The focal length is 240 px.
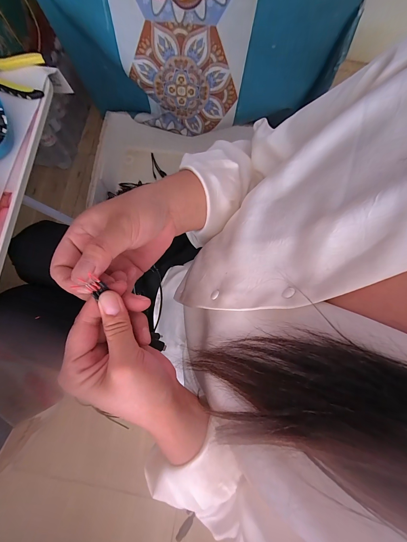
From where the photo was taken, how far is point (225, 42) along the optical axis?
619mm

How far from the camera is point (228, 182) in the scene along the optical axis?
0.952 feet

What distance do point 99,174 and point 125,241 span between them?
737 mm

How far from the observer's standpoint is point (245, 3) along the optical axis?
0.55 meters

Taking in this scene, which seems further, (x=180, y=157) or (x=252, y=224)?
(x=180, y=157)

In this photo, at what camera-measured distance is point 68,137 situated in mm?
918

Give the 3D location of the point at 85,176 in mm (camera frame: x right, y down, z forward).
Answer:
(-502, -389, 1007)

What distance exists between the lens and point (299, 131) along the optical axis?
27.0 cm

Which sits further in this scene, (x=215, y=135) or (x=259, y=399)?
(x=215, y=135)

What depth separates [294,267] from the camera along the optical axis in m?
0.21

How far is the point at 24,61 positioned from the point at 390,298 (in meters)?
0.65

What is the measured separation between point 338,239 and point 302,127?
15.0 cm

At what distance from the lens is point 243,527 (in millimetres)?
194

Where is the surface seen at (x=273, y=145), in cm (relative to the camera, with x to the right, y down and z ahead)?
(7.6, -13.8, 29.2)

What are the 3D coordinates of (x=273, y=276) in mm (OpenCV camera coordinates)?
(61, 7, 223)

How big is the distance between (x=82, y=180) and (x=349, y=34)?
930mm

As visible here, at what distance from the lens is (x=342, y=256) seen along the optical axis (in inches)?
7.26

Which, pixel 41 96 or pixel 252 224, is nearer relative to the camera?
pixel 252 224

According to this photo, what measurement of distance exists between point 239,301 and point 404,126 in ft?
0.55

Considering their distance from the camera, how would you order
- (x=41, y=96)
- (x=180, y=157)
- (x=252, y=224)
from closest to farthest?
(x=252, y=224) → (x=41, y=96) → (x=180, y=157)

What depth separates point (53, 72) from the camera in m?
0.46

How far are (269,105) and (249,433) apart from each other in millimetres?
832

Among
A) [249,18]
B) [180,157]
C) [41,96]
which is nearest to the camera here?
[41,96]
